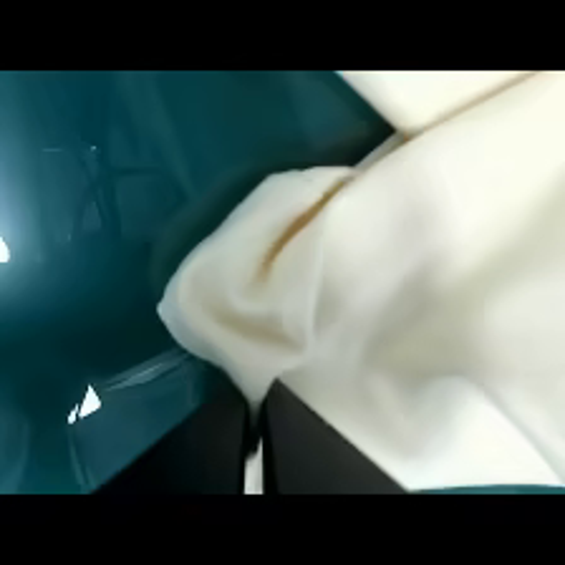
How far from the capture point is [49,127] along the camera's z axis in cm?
13.7

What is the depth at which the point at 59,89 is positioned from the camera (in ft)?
0.444

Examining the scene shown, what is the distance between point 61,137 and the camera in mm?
138

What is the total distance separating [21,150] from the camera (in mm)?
137

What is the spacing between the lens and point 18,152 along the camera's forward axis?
13.7 centimetres

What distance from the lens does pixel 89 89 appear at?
136 mm
